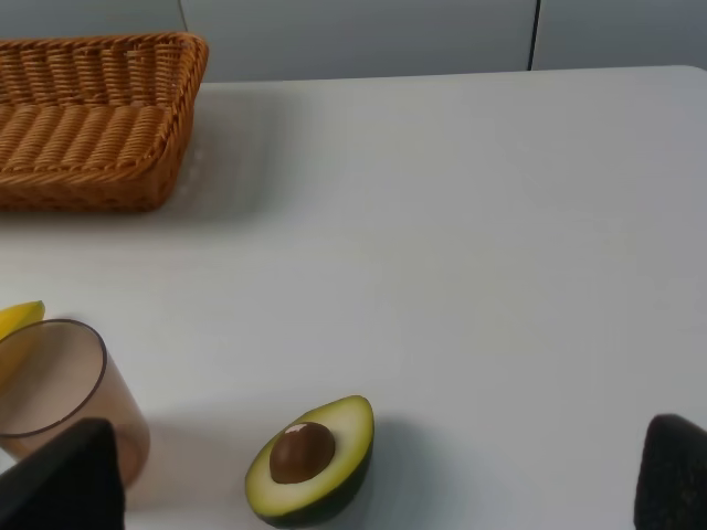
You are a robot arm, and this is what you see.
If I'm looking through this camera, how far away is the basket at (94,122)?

60.4 cm

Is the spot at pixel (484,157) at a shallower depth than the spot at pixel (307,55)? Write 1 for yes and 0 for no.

1

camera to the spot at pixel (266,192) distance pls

56.0 cm

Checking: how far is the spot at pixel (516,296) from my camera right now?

46.8 cm

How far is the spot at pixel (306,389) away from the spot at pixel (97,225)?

24.0 cm

